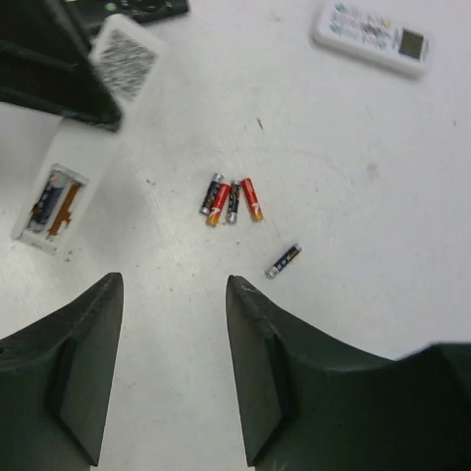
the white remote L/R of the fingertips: right
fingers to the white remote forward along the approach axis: 33.8 cm
